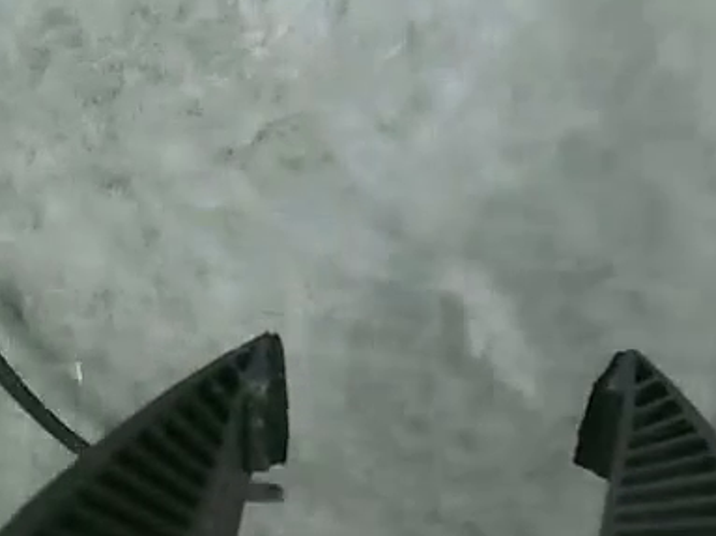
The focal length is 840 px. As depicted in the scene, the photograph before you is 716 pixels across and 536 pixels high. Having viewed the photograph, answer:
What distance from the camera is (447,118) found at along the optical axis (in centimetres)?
21.0

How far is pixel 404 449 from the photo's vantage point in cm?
21.8

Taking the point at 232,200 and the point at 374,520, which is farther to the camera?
the point at 374,520

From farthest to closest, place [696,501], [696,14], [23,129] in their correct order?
[696,14] > [23,129] > [696,501]

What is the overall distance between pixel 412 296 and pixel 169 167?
2.68 inches

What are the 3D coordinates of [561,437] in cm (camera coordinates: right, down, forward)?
(5.5, 4.6, 23.2)

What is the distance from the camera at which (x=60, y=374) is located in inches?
7.55

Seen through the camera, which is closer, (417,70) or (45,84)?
(45,84)

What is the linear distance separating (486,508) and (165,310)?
101mm

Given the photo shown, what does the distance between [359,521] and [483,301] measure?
0.06m

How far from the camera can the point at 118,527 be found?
0.09 m

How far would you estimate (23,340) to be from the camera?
0.618ft

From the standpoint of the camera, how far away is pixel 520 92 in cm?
21.6

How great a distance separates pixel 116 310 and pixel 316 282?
0.05m

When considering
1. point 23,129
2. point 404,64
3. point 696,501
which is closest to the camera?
point 696,501

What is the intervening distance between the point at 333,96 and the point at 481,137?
40 millimetres

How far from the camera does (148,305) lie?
0.640 ft

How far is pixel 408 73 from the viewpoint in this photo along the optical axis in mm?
206

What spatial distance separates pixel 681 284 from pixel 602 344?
2.9 cm

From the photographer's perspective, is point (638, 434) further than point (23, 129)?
No

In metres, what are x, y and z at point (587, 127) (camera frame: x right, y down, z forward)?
(0.061, -0.037, 0.222)

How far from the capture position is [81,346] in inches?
7.56

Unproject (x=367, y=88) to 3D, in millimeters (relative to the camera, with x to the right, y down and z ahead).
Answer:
(2, -44, 203)
